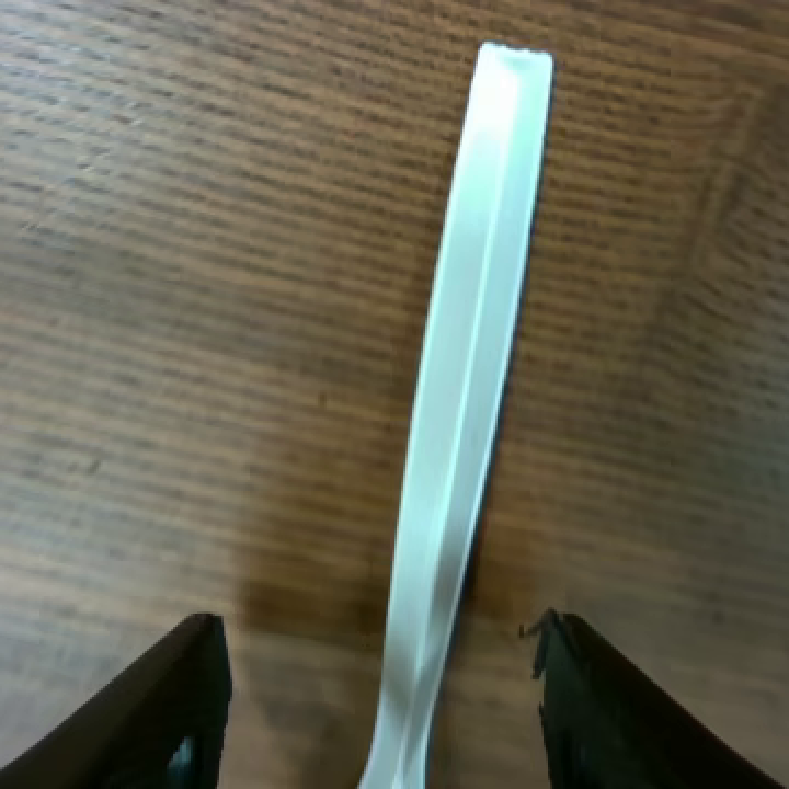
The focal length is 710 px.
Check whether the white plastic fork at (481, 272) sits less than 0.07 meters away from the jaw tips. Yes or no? Yes.
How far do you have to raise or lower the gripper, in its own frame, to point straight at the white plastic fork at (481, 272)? Up 0.046 meters.
